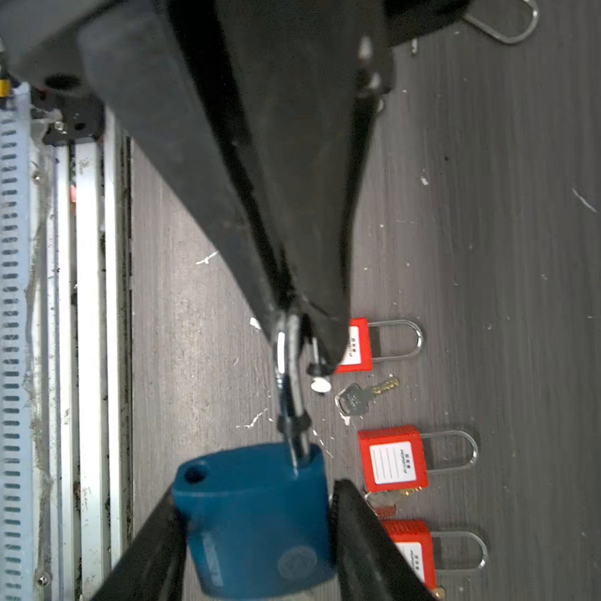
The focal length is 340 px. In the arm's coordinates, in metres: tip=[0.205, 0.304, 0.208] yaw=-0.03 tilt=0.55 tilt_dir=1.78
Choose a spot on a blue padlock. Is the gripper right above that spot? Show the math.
Blue padlock: pixel (252, 504)
Going straight down, the gripper lands at: (260, 495)
Gap right in the image: about 0.001 m
Gap up in the image: about 0.005 m (as if seen from straight overhead; perspective puts the point's pixel below the landing spot)
Image right, in the arm's axes = (cos(yaw), sin(yaw)) = (cos(-0.03), sin(-0.03)) = (1.000, -0.030)
Image up, in the arm's axes = (-sin(yaw), cos(yaw)) = (0.030, 1.000)
Move = gap right * image right + gap up * image up = 0.001 * (1.000, -0.030) + 0.005 * (0.030, 1.000) = (0.001, 0.005) m
New position = tip + move = (0.205, 0.304) + (0.001, 0.005) = (0.206, 0.309) m
Length of the move = sqrt(0.001^2 + 0.005^2) = 0.005 m
Lined up (within 0.02 m)? 0.005 < 0.02, so yes
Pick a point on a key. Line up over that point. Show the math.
Key: pixel (355, 397)
Going straight down, the gripper lands at: (260, 495)
Gap right in the image: about 0.051 m
Gap up in the image: about -0.011 m (as if seen from straight overhead; perspective puts the point's pixel above the landing spot)
Image right, in the arm's axes = (cos(yaw), sin(yaw)) = (cos(-0.03), sin(-0.03)) = (1.000, -0.030)
Image up, in the arm's axes = (-sin(yaw), cos(yaw)) = (0.030, 1.000)
Move = gap right * image right + gap up * image up = 0.051 * (1.000, -0.030) + (-0.011) * (0.030, 1.000) = (0.051, -0.013) m
New position = tip + move = (0.205, 0.304) + (0.051, -0.013) = (0.256, 0.291) m
Length of the move = sqrt(0.051^2 + (-0.013)^2) = 0.053 m
Lined up to begin with (within 0.02 m)? 0.053 >= 0.02, so no
